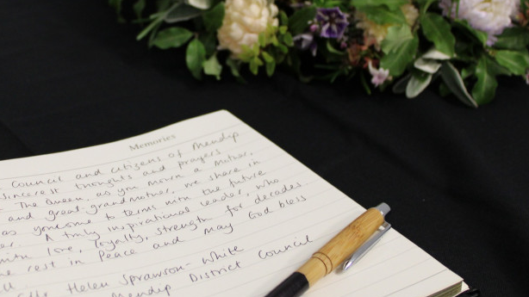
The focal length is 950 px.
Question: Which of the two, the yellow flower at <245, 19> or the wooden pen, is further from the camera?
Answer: the yellow flower

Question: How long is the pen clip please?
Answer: 4 cm

